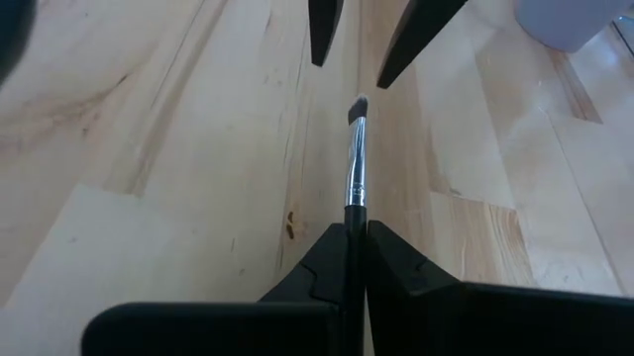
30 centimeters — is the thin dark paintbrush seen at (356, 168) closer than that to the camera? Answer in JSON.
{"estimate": true}
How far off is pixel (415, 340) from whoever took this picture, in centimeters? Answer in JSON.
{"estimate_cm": 5.3}
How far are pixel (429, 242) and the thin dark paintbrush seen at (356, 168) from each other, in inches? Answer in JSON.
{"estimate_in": 1.7}
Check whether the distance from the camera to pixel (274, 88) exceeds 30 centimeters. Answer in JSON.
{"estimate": false}
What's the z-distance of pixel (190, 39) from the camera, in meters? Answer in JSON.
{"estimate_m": 0.154}
